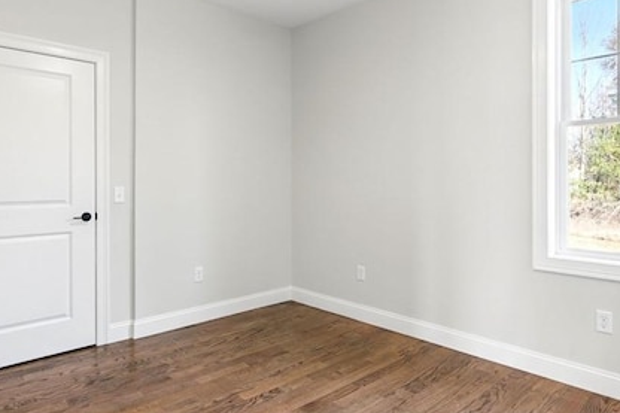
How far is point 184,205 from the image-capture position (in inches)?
143

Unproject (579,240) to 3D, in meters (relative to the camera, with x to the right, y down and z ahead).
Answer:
(1.64, 0.20, 2.78)

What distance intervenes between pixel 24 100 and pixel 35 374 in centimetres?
175

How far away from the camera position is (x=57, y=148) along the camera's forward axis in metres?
2.94

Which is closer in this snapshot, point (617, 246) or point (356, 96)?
point (617, 246)

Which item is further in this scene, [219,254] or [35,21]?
[219,254]

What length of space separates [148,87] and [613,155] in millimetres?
3190

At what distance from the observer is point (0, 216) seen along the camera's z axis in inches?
108

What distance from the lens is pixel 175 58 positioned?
3511 mm

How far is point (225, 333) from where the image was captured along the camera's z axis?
3514 mm

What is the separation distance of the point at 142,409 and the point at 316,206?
2351mm

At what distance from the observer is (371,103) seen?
145 inches

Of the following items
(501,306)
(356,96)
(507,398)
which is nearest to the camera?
(507,398)

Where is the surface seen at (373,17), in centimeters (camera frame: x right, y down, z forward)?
(53, -159, 363)

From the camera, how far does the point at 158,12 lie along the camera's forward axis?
3372 mm

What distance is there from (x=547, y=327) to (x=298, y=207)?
234 cm

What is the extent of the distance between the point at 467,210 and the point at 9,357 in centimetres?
320

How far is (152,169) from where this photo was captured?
3426mm

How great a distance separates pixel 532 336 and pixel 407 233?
1078mm

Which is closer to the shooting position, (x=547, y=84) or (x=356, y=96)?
(x=547, y=84)

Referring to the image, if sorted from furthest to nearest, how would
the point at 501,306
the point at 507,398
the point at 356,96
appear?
the point at 356,96, the point at 501,306, the point at 507,398

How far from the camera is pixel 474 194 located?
3.10 meters

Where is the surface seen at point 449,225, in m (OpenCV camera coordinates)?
(1.00, 0.13, 3.24)
